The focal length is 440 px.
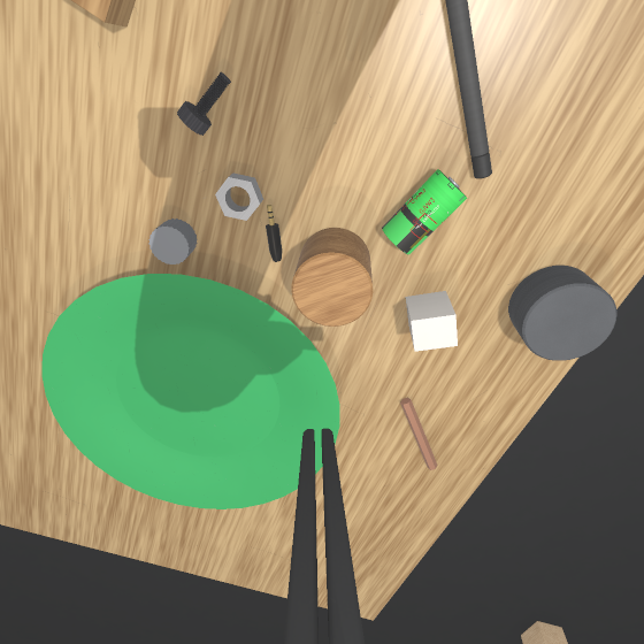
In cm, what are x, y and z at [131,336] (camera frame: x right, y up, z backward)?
(-15.3, -1.2, -35.3)

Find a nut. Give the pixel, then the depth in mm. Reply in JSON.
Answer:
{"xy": [228, 201], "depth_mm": 291}

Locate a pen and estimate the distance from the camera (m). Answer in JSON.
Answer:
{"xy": [469, 85], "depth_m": 0.248}

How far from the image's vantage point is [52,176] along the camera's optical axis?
300 mm

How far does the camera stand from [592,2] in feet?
0.771

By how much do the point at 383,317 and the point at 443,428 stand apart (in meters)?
0.124

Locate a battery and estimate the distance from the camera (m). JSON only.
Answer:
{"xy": [423, 212], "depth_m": 0.270}

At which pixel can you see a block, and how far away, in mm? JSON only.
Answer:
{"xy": [431, 321], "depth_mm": 294}

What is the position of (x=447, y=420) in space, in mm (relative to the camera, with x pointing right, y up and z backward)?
(110, -86, -382)

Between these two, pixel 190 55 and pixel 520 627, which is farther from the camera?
pixel 520 627

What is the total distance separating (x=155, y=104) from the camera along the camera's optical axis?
273 mm

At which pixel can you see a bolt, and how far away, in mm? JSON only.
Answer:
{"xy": [202, 107], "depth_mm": 261}

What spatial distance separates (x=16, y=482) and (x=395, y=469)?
0.393m

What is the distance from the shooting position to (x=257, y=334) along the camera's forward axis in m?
0.339

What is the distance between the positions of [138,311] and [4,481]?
0.954ft

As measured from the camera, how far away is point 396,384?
0.367 m

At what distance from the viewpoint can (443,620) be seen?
2.106 metres

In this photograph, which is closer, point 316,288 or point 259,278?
point 316,288

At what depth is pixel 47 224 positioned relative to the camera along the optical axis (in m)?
0.317

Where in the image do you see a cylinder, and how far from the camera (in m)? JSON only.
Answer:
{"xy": [332, 277], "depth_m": 0.267}

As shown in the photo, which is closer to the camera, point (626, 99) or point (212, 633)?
point (626, 99)

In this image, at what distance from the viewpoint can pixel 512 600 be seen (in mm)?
1992

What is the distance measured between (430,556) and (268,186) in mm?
1979
